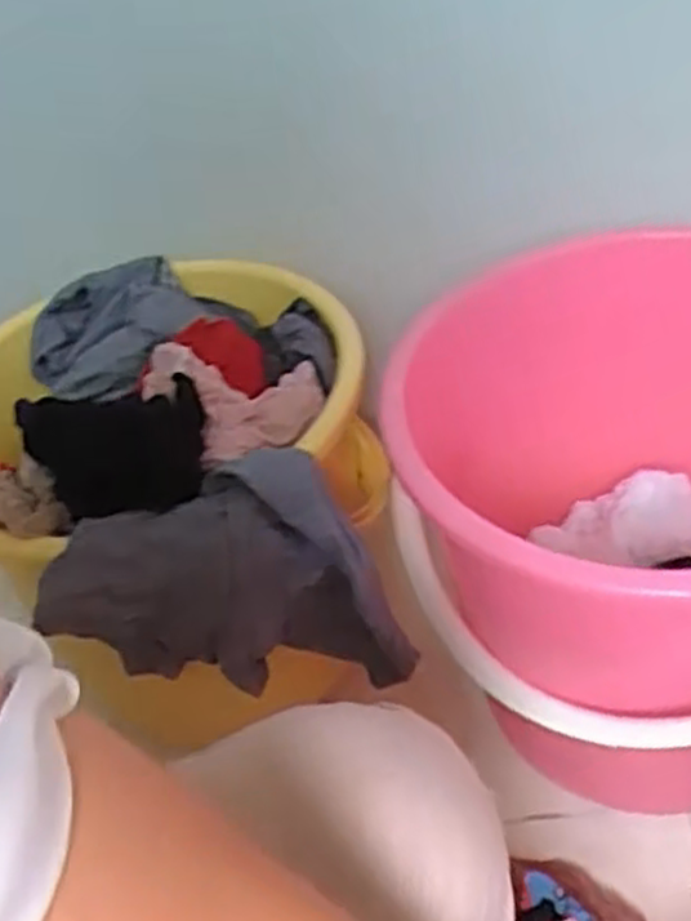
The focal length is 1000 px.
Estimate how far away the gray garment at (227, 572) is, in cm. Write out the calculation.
Opposite edges: (32, 623), (398, 623)
Actual size ≈ 24.0 cm
Size in the image = 398 - 32 = 366 px
Distance from the camera = focal length · actual size / size in the image = 1000 · 24.0 / 366 = 65.6 cm
